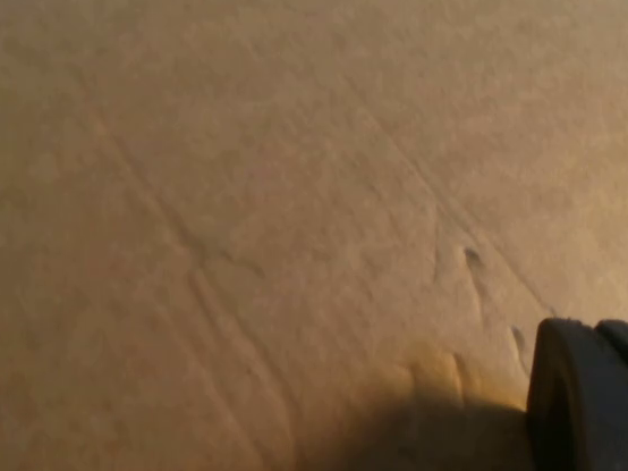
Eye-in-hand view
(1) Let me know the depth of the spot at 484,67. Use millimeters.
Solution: The depth is 176 millimeters.
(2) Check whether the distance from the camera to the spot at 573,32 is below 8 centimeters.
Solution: No.
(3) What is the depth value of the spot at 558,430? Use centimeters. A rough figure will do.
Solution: The depth is 10 centimeters.
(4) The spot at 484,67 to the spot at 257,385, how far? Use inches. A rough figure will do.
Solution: Approximately 4 inches.
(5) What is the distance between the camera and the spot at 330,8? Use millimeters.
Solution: Approximately 171 millimeters.
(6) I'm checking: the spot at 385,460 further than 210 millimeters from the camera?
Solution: No.
